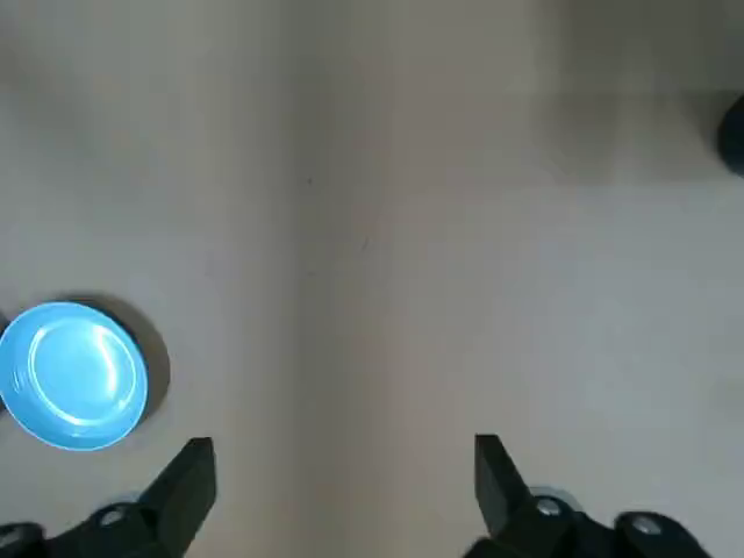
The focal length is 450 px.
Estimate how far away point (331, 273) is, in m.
0.56
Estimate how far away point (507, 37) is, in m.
0.50
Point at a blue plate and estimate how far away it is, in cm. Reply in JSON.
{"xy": [73, 372], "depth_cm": 59.7}
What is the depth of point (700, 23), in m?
0.48
